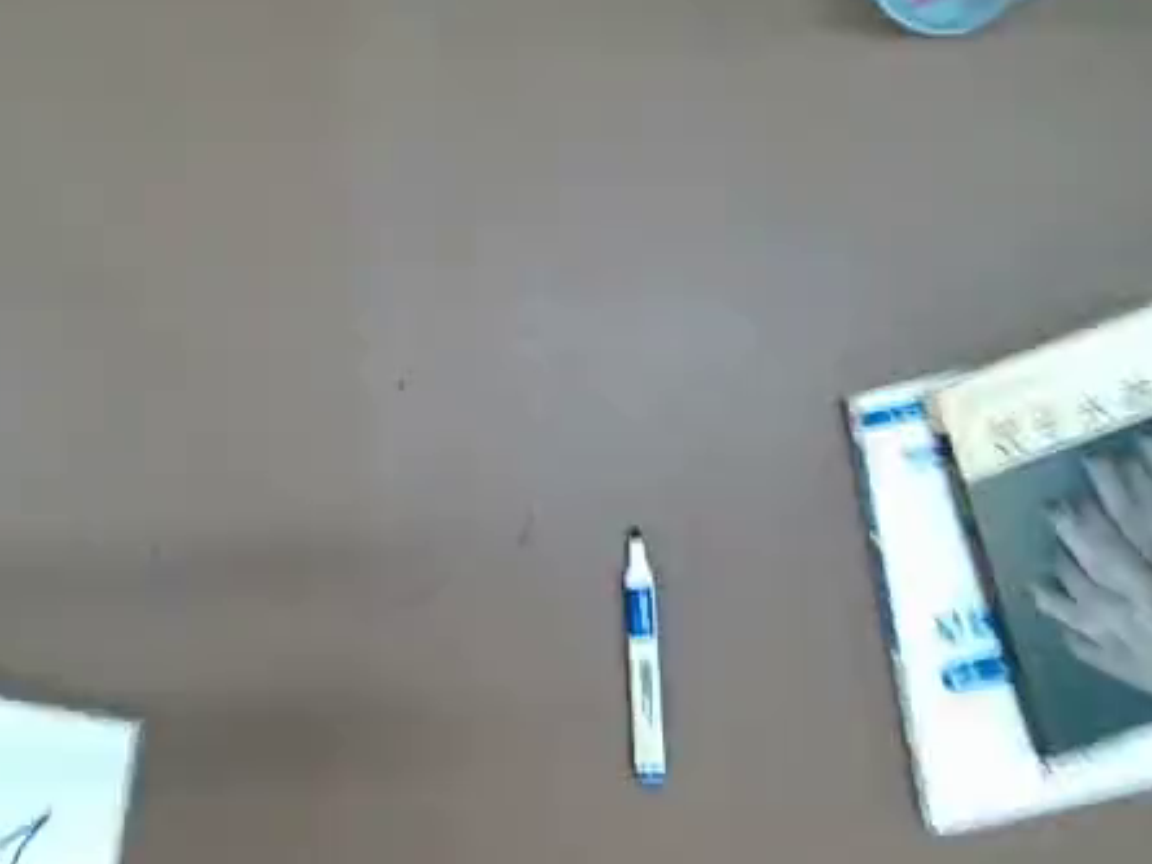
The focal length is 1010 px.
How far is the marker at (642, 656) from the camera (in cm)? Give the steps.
True size ≈ 13.7 cm
Edges: (634, 528), (651, 784)
Size in the image = √((651 − 634)² + (784 − 528)²) = 257 px
Distance from the camera = focal length × true size ÷ size in the image = 1010 × 13.7 ÷ 257 = 53.8 cm
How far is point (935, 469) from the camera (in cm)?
51.2
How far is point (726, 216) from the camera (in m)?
0.511
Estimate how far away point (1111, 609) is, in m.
0.510
